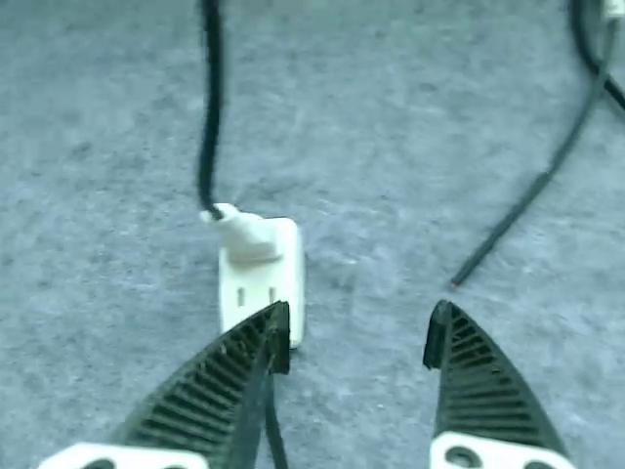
Between the spot at pixel <256, 100> and the spot at pixel <359, 258>, what's closest to the camera? Reply in plain English.
Looks like the spot at pixel <359, 258>.
Along the viewing direction, how far away is the spot at pixel <574, 62>? Measure in cm. Reply in plain English.
I'd say 19.1cm.
Between the spot at pixel <574, 62> and the spot at pixel <359, 258>, how far is it? Measure in cm. Reply in plain English.
Around 12.6cm, point to point.
Let me check the distance from the spot at pixel <247, 283> to the spot at pixel <444, 205>. Measure in cm. Reply in plain English.
Somewhere around 8.5cm.
Depth order question: does the spot at pixel <417, 452> come after the spot at pixel <444, 205> going away from the camera? True or false?
false
How far is the spot at pixel <417, 452> away from the spot at pixel <415, 248>? Measure in cm. Reply in plain English.
Approximately 7.5cm.
Range to the spot at pixel <247, 283>? Measure in cm. Reply in plain English.
It's about 16.3cm away.
